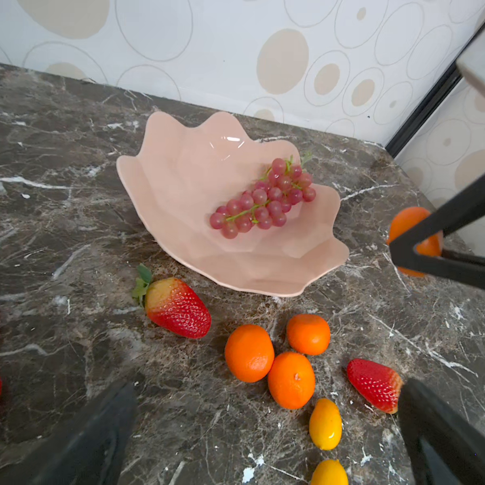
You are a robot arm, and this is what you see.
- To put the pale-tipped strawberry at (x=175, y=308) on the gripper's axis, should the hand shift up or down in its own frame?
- down
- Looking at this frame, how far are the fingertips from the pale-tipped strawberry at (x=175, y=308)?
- 14.8 centimetres
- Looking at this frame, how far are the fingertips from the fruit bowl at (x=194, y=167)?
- 29.7 centimetres
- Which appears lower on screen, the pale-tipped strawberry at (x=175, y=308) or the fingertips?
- the fingertips
